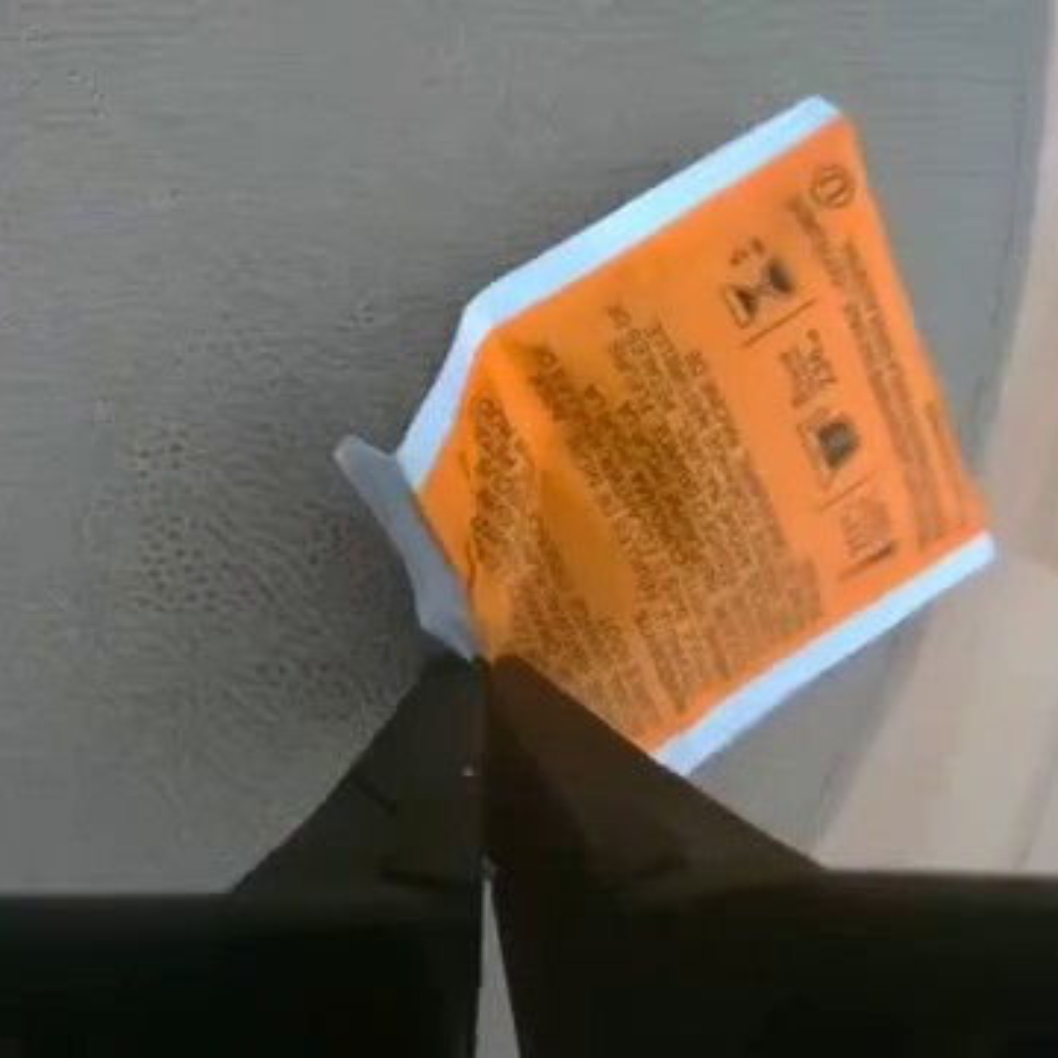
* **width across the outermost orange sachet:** 6.5 cm
